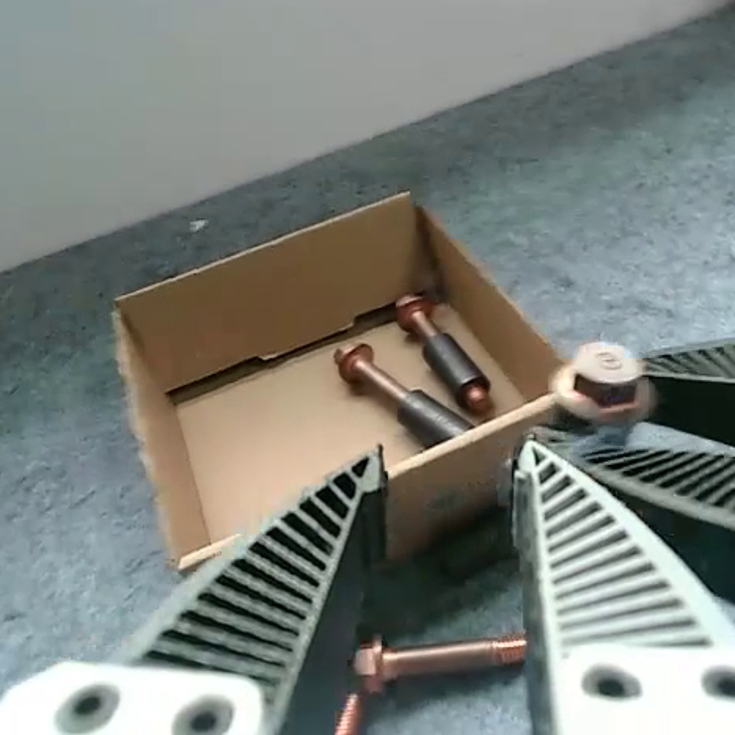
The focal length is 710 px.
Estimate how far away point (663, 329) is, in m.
0.34
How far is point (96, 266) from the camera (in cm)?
43.4
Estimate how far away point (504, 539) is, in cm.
25.7
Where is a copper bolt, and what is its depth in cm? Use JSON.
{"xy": [354, 358], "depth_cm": 32.4}
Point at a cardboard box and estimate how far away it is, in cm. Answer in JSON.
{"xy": [242, 409], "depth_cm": 33.2}
